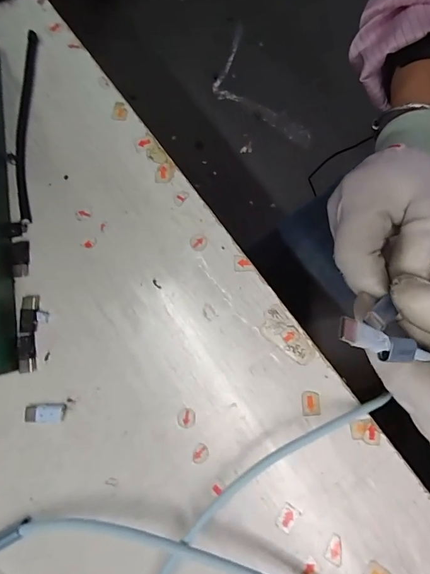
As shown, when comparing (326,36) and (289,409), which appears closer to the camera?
(289,409)

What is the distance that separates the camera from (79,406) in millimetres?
211

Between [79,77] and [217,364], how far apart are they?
0.198 meters

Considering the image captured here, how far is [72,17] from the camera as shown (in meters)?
0.904

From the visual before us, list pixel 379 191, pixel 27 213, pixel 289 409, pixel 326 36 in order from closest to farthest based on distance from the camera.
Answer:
pixel 379 191 → pixel 289 409 → pixel 27 213 → pixel 326 36

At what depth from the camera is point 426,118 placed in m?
0.189

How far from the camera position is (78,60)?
226mm

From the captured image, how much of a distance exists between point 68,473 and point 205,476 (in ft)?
0.236

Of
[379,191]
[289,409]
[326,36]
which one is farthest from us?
[326,36]

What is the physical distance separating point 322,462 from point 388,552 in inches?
2.01

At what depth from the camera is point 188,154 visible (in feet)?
3.178

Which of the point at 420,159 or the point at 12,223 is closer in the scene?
the point at 420,159

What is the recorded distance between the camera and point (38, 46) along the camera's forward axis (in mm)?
227

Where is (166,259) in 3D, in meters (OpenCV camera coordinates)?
(-0.027, -0.017, 0.210)

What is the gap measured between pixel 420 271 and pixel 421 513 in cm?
12.1

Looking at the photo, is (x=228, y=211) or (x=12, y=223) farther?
(x=228, y=211)

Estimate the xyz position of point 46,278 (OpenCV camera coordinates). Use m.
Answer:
(-0.095, -0.007, 0.218)

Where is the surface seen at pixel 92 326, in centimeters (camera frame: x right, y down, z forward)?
(-6.7, 2.0, 21.4)

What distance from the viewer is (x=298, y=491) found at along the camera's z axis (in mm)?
194

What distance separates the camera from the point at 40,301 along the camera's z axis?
21.7cm

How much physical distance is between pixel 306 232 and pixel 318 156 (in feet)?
2.032

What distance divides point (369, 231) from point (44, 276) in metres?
0.181

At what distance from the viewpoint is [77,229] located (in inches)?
8.59
